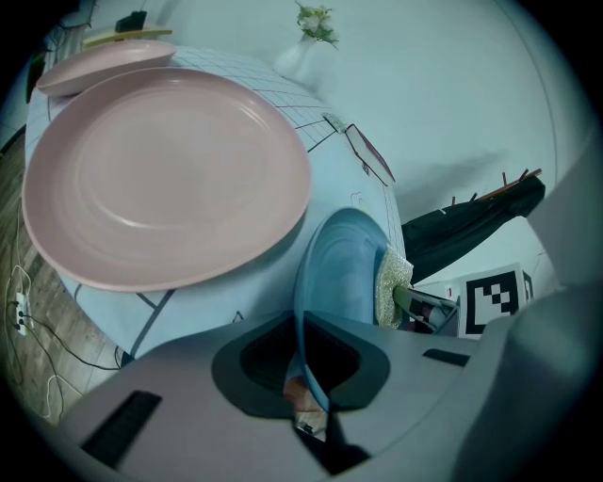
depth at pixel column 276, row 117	0.15 meters
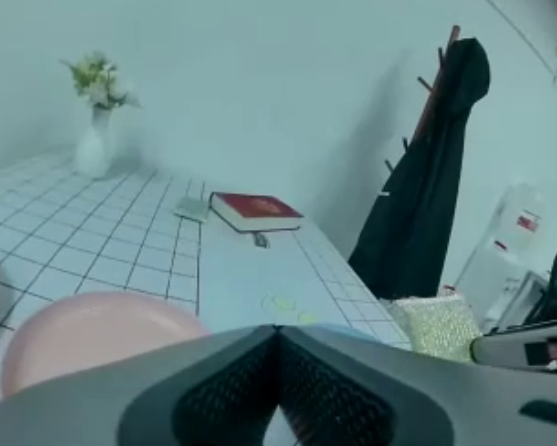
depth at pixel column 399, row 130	1.18 meters
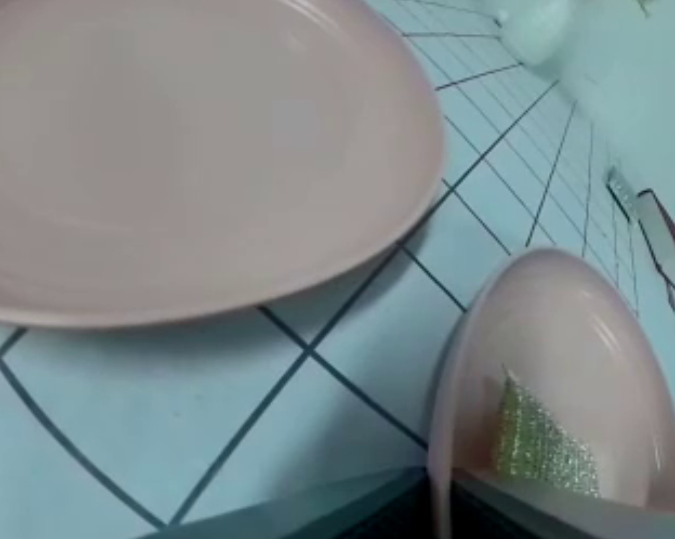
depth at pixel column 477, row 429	0.12 meters
